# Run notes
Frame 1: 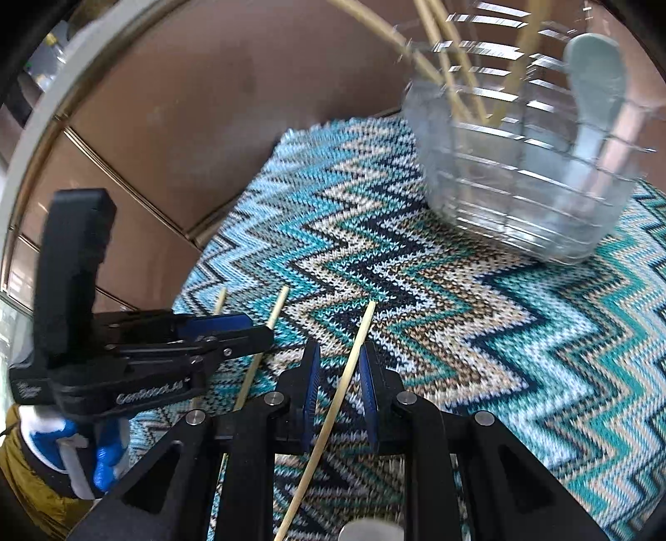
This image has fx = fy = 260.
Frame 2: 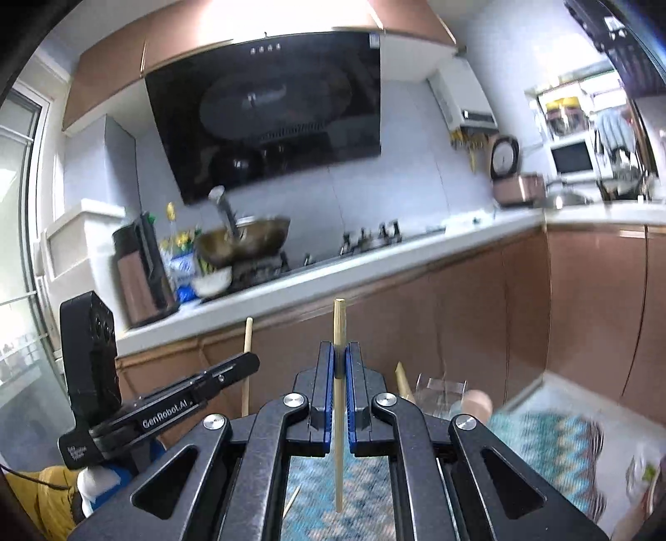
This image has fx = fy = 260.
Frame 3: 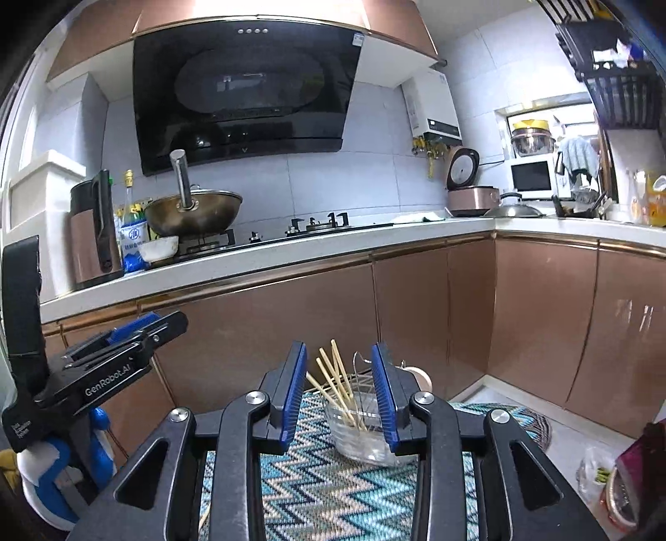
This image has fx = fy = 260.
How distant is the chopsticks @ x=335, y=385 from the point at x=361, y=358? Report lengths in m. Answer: 0.292 m
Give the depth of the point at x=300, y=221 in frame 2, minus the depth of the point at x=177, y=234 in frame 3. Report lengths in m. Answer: 0.462 m
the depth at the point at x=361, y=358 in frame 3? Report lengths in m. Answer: 0.673 m
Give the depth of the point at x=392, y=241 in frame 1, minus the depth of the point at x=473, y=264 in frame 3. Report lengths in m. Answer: -0.650 m
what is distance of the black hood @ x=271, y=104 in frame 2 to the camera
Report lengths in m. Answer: 0.692 m
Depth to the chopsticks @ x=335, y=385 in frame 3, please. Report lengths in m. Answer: 0.390 m
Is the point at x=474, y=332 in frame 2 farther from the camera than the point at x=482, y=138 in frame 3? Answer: no
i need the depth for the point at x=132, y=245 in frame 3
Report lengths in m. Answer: 0.610 m
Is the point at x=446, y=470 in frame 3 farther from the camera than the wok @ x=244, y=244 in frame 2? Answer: no
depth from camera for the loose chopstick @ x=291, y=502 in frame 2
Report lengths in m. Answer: 0.329 m
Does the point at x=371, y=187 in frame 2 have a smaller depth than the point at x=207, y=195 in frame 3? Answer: no
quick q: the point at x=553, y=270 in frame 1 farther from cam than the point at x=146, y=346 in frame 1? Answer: yes
